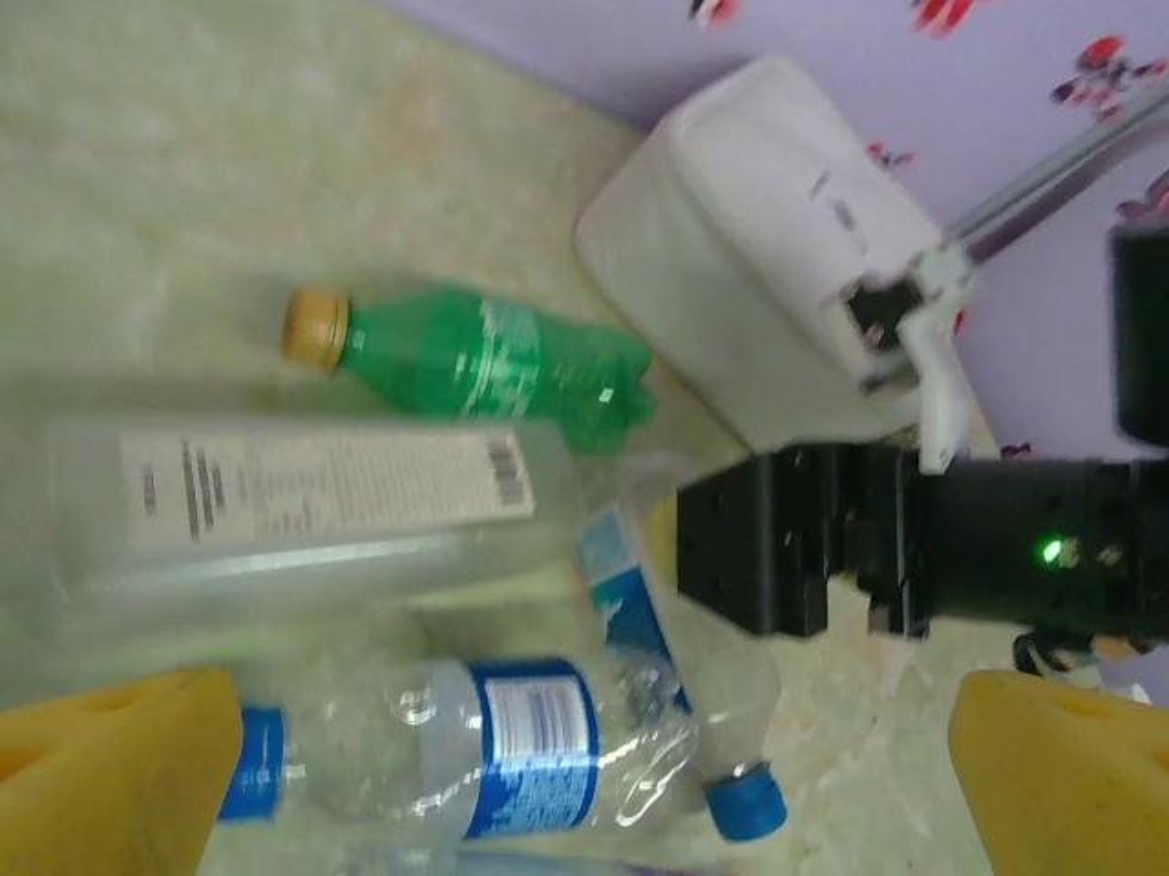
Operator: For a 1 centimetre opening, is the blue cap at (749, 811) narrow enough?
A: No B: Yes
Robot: A
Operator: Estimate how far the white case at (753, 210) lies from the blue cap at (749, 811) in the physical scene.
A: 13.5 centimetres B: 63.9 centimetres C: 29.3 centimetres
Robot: C
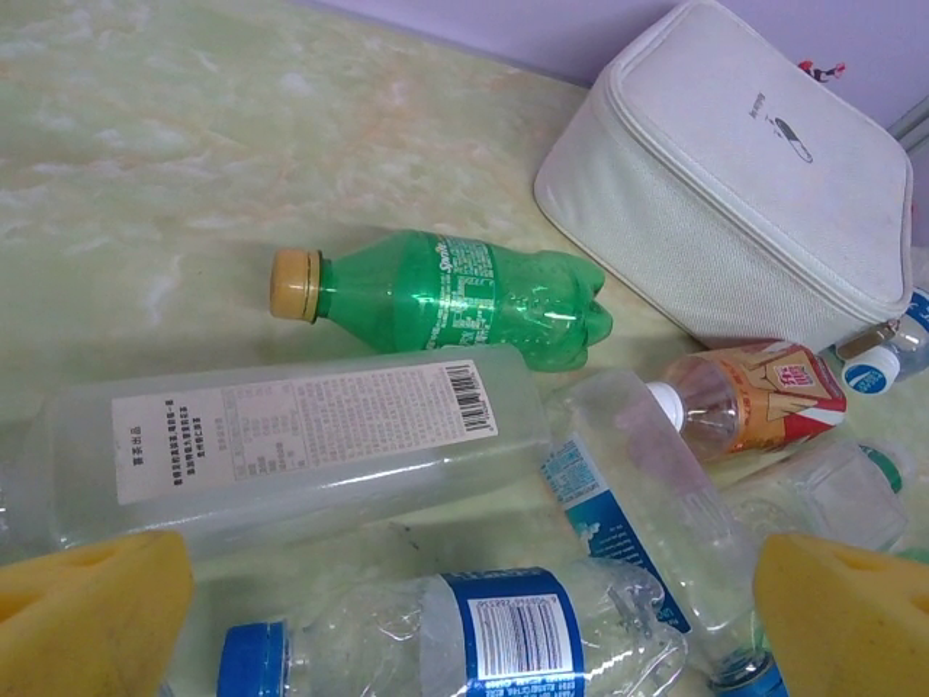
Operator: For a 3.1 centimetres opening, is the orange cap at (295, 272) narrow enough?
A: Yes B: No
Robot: A
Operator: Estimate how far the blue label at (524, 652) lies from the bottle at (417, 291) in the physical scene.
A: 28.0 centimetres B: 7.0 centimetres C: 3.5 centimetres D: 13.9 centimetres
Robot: D
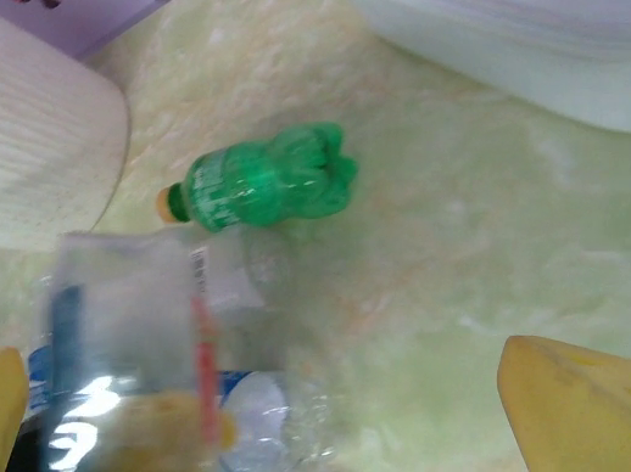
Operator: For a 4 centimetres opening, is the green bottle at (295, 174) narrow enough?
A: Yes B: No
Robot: B
